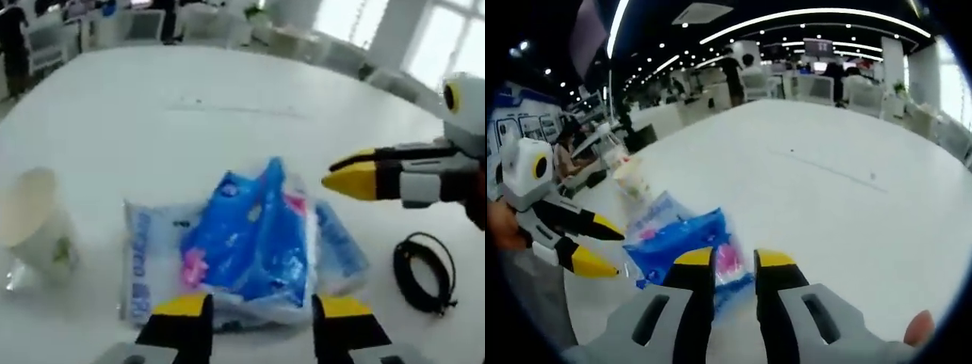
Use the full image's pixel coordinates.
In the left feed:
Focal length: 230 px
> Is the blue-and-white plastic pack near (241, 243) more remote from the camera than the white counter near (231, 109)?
No.
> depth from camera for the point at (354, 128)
Roughly 47.6 cm from the viewpoint.
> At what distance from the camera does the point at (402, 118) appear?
It's about 74.6 cm away.
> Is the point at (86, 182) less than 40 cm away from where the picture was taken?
Yes.
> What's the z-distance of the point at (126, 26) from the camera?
Close to 148.1 cm.
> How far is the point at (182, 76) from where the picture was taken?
Roughly 50.7 cm from the viewpoint.
